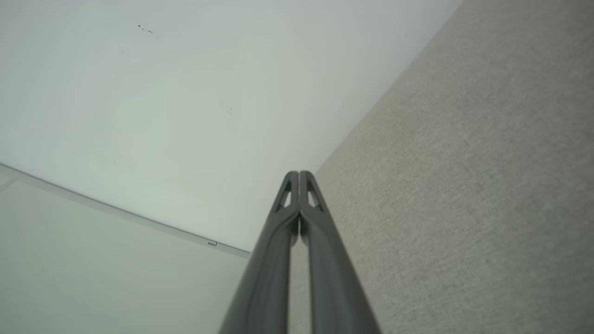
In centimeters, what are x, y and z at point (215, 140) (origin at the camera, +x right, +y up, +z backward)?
(-25.2, 7.5, -70.3)

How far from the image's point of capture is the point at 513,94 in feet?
0.600

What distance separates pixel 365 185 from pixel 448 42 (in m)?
0.225

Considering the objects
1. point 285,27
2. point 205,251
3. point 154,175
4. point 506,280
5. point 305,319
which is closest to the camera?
point 506,280

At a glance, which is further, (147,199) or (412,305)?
(147,199)

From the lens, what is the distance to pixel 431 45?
34.1 cm

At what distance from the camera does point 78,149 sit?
76.9 centimetres

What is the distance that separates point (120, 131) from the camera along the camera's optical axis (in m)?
0.708

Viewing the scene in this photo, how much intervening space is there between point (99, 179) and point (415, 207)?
1.078m

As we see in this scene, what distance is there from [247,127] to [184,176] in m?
0.324

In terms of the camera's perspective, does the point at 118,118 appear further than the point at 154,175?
No

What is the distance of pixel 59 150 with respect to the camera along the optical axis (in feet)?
2.452

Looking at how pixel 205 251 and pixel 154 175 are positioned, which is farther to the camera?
pixel 205 251

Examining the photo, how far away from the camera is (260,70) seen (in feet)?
1.853

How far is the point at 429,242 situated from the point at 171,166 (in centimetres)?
80.3

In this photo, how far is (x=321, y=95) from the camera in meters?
0.591

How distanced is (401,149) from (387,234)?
0.107m

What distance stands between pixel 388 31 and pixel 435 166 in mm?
411

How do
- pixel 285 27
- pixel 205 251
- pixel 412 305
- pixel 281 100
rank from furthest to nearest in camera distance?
pixel 205 251, pixel 281 100, pixel 285 27, pixel 412 305

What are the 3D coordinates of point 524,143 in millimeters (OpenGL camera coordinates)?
(169, 16, -161)

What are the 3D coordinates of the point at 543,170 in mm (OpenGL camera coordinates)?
(166, -4, -145)

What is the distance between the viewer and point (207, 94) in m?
0.614

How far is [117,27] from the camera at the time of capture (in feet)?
1.728
